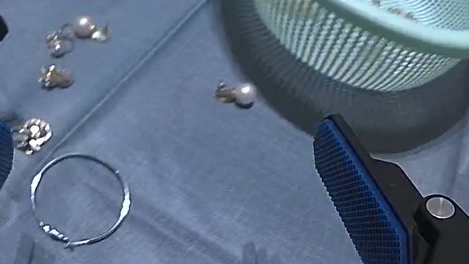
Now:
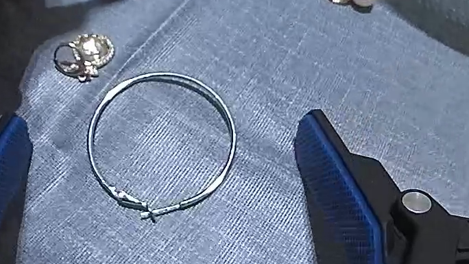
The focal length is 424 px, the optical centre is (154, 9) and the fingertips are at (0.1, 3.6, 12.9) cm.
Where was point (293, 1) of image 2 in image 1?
[187, 98]
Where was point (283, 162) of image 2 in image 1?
[161, 219]
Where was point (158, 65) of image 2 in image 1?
[80, 146]
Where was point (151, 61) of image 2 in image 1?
[76, 143]
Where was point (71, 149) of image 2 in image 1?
[20, 200]
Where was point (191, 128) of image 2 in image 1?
[99, 191]
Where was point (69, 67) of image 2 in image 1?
[20, 144]
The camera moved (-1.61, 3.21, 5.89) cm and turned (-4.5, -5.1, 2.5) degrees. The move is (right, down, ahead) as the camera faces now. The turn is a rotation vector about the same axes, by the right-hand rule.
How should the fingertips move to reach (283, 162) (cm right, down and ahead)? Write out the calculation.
In image 1: (161, 219)
Lens distortion: too large to triangulate
Depth by eye ~ 11.4 cm
Right of the camera ~ 3.8 cm
Down from the camera ~ 4.5 cm
Offset = (right, down, depth) - fingertips = (3.8, 4.5, 11.4) - (0.1, 3.6, 12.9) = (3.7, 0.9, -1.5) cm
Between the fingers? maybe
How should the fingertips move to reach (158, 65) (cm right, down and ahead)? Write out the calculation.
In image 1: (80, 146)
Lens distortion: too large to triangulate
Depth by eye ~ 13.9 cm
Right of the camera = (x - centre x) * depth / focal length = (158 - 154) * 13.9 / 424 = 0.1 cm
Down from the camera = (y - centre y) * depth / focal length = (65 - 9) * 13.9 / 424 = 1.8 cm
Offset = (right, down, depth) - fingertips = (0.1, 1.8, 13.9) - (0.1, 3.6, 12.9) = (0.0, -1.8, 1.0) cm
Between the fingers? maybe
